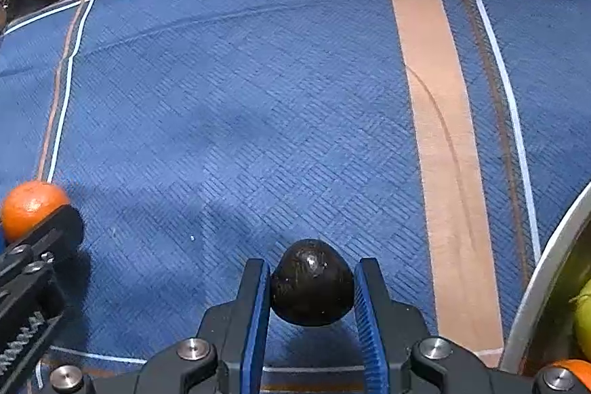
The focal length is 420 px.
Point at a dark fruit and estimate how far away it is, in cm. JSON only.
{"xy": [310, 281], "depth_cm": 11.7}
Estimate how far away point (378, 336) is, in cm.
8.3
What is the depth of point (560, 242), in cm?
11.9
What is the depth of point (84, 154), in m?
0.20
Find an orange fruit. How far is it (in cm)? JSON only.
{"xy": [28, 205], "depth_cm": 15.6}
